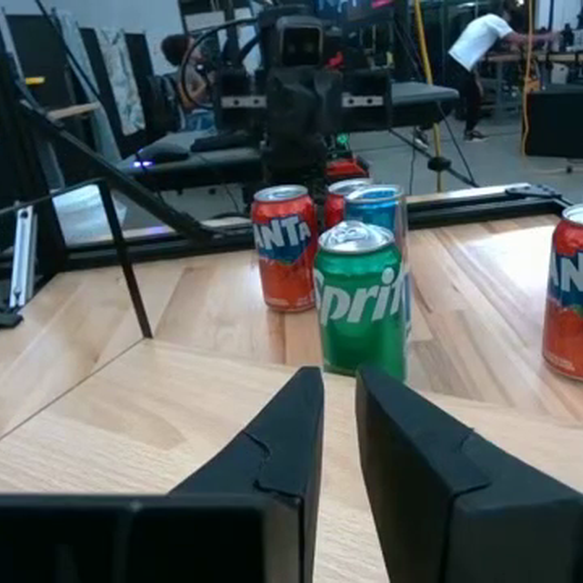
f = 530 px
<question>is the green Sprite can seen at (358, 300) left of the jaws</question>
<answer>Nope</answer>
<question>From the fingertips, how far forward (along the gripper axis) is the green Sprite can seen at (358, 300)?</question>
<answer>About 0.226 m along the axis.</answer>
